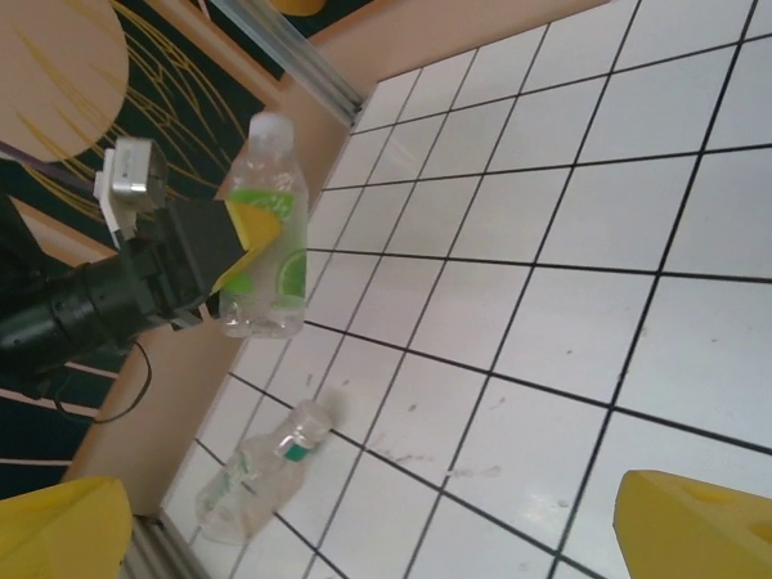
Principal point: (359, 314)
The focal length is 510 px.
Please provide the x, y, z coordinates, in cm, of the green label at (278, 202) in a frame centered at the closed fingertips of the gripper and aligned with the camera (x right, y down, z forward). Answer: (-5.7, -11.0, 25.1)
